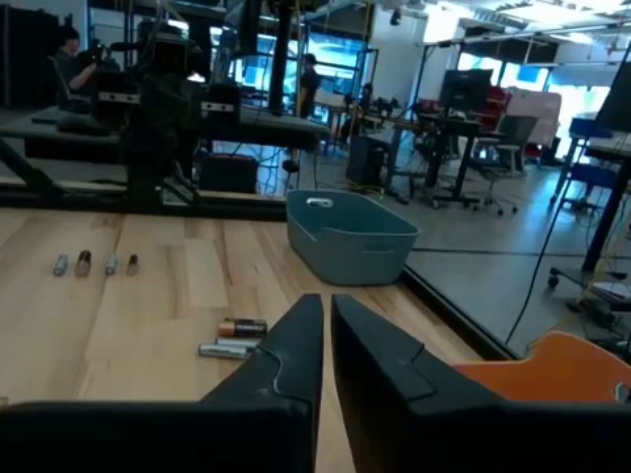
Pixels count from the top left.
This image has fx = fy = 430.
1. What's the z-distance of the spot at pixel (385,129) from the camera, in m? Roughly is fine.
4.9 m.
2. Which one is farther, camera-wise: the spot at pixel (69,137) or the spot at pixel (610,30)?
The spot at pixel (610,30).
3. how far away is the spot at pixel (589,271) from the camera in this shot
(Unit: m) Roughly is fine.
3.2 m.
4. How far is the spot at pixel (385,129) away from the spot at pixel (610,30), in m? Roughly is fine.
2.4 m.
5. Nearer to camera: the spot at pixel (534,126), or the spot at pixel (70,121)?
The spot at pixel (70,121).
